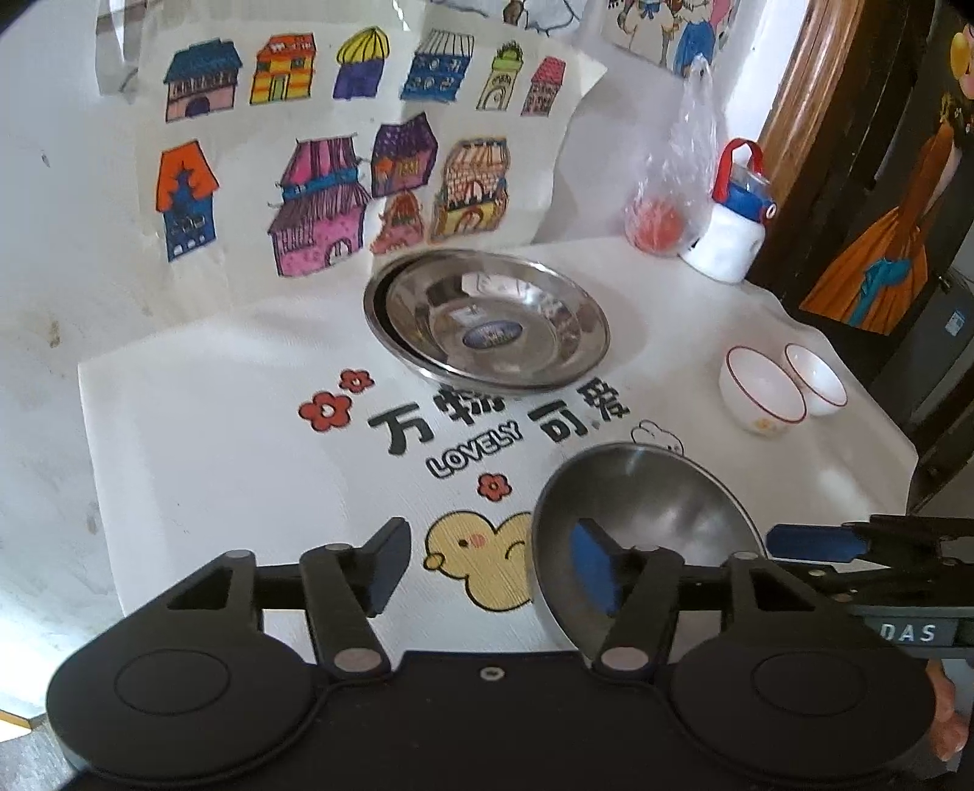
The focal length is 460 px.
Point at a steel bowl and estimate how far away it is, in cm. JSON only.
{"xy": [495, 319], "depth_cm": 33.5}
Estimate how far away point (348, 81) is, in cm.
22.6
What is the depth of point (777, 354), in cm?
44.1
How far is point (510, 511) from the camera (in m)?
0.24
